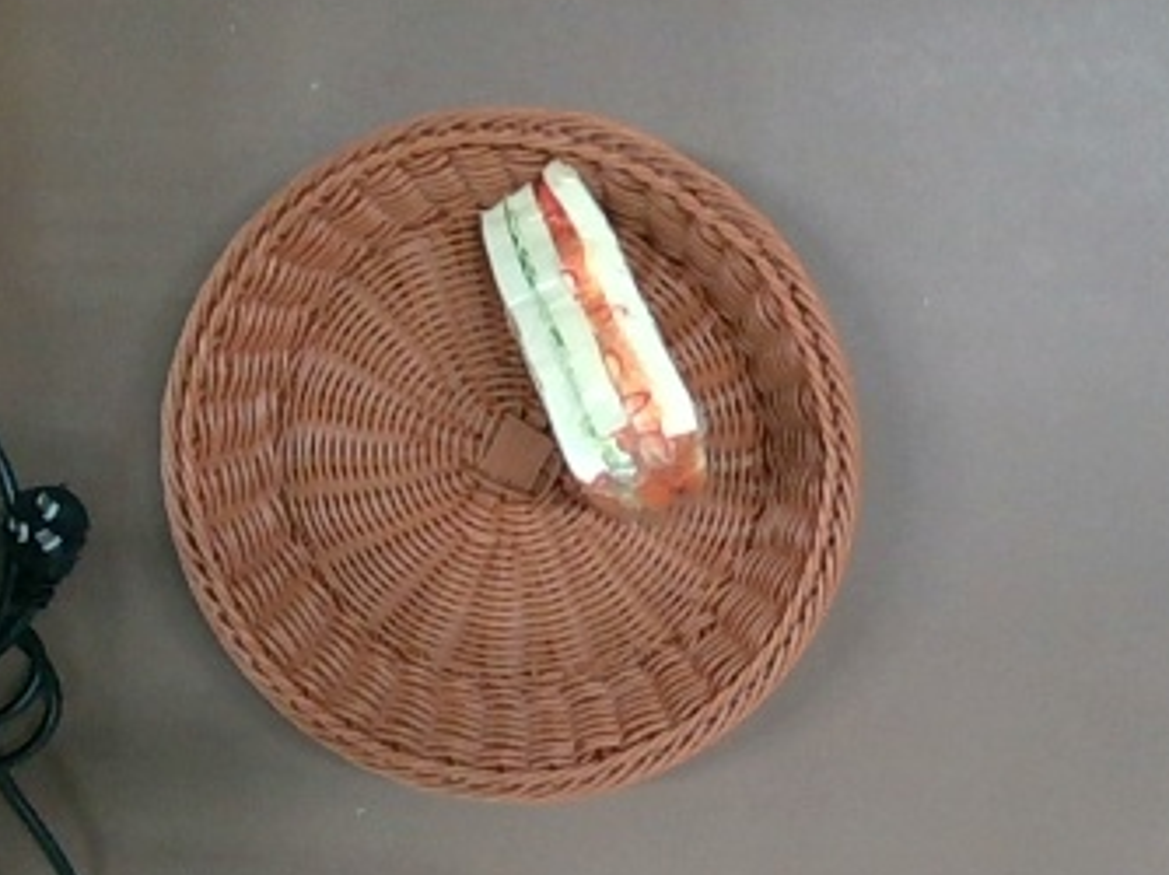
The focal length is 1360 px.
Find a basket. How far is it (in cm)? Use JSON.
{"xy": [383, 614], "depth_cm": 61.3}
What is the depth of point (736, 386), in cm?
59.5
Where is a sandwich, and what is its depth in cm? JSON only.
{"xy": [593, 341], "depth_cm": 51.1}
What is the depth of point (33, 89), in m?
0.588
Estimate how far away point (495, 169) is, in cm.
55.9
